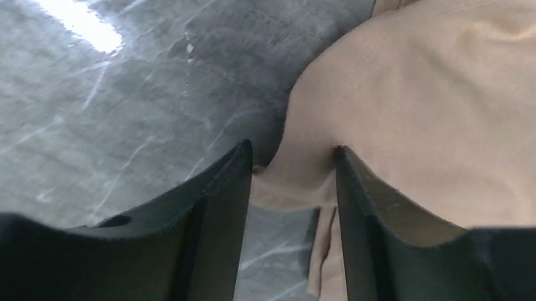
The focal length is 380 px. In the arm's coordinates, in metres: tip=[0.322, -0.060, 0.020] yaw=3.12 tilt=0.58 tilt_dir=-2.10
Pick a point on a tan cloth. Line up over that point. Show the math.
Tan cloth: at (476, 94)
Where the gripper would land: (289, 146)
Error right in the image ≈ 0.084 m
Error up in the image ≈ 0.016 m
Image right, in the arm's axes = (cos(yaw), sin(yaw)) = (cos(3.12), sin(3.12)) = (-1.000, 0.022)
Image up, in the arm's axes = (-sin(yaw), cos(yaw)) = (-0.022, -1.000)
Move = error right × image right + error up × image up = 0.084 × (-1.000, 0.022) + 0.016 × (-0.022, -1.000) = (-0.084, -0.014) m
Target = tip + move = (0.322, -0.060) + (-0.084, -0.014) = (0.238, -0.074) m
Length of the move = √((-0.084)² + (-0.014)²) = 0.085 m
Lined up before the move (within 0.02 m)? 0.085 ≥ 0.02, so no
